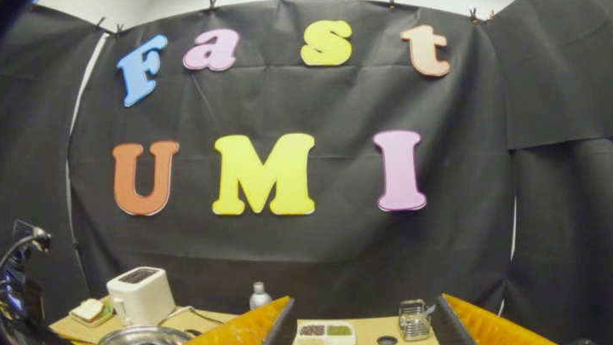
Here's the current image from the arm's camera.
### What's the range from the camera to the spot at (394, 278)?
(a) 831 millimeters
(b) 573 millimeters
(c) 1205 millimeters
a

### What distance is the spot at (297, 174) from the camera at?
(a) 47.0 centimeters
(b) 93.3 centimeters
b

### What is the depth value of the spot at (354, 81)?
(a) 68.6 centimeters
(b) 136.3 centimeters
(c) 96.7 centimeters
c

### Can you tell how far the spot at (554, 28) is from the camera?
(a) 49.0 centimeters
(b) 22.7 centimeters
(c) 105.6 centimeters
a

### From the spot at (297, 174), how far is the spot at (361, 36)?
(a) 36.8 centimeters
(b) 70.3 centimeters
b

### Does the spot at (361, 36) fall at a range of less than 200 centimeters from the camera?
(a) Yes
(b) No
a

